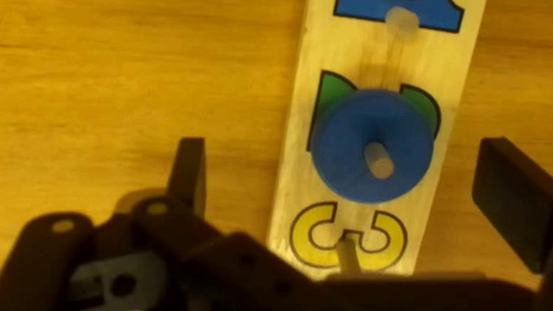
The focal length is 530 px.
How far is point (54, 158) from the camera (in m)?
0.192
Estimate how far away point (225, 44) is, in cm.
17.8
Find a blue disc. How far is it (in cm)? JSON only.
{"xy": [372, 117], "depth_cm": 17.0}
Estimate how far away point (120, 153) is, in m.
0.191
